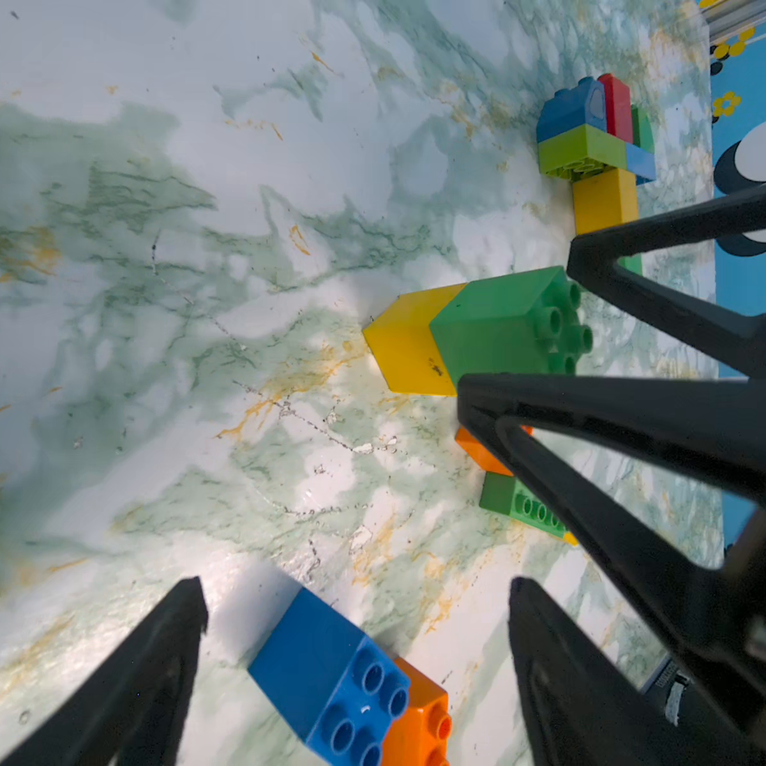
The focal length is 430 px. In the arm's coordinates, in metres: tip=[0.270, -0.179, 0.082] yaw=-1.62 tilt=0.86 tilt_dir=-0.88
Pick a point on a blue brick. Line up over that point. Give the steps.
Blue brick: pixel (322, 671)
Spot straight below the gripper: (217, 527)
Error right in the picture: about 0.023 m
Error up in the picture: about -0.040 m
Picture right, in the arm's axes = (cos(yaw), sin(yaw)) = (cos(-1.62), sin(-1.62)) = (-0.049, -0.999)
Picture up, in the arm's axes = (-sin(yaw), cos(yaw)) = (0.999, -0.049)
Move = error right * picture right + error up * picture up = 0.023 * (-0.049, -0.999) + (-0.040) * (0.999, -0.049) = (-0.041, -0.021) m
New position = tip + move = (0.270, -0.179) + (-0.041, -0.021) = (0.229, -0.200) m
Length of the move = sqrt((-0.041)^2 + (-0.021)^2) = 0.046 m
Lined up before the move (within 0.02 m)? 0.046 >= 0.02, so no
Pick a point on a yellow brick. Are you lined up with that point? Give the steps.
Yellow brick: pixel (398, 336)
Spot straight below the gripper: (217, 527)
Error right in the picture: about 0.065 m
Error up in the picture: about 0.065 m
Picture right, in the arm's axes = (cos(yaw), sin(yaw)) = (cos(-1.62), sin(-1.62)) = (-0.049, -0.999)
Picture up, in the arm's axes = (-sin(yaw), cos(yaw)) = (0.999, -0.049)
Move = error right * picture right + error up * picture up = 0.065 * (-0.049, -0.999) + 0.065 * (0.999, -0.049) = (0.062, -0.068) m
New position = tip + move = (0.270, -0.179) + (0.062, -0.068) = (0.332, -0.247) m
Length of the move = sqrt(0.062^2 + (-0.068)^2) = 0.092 m
Lined up (within 0.02 m)? 0.092 >= 0.02, so no
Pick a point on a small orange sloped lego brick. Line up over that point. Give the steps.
Small orange sloped lego brick: pixel (428, 706)
Spot straight below the gripper: (217, 527)
Error right in the picture: about 0.076 m
Error up in the picture: about -0.072 m
Picture right, in the arm's axes = (cos(yaw), sin(yaw)) = (cos(-1.62), sin(-1.62)) = (-0.049, -0.999)
Picture up, in the arm's axes = (-sin(yaw), cos(yaw)) = (0.999, -0.049)
Move = error right * picture right + error up * picture up = 0.076 * (-0.049, -0.999) + (-0.072) * (0.999, -0.049) = (-0.076, -0.072) m
New position = tip + move = (0.270, -0.179) + (-0.076, -0.072) = (0.194, -0.251) m
Length of the move = sqrt((-0.076)^2 + (-0.072)^2) = 0.105 m
Lined up before the move (within 0.02 m)? 0.105 >= 0.02, so no
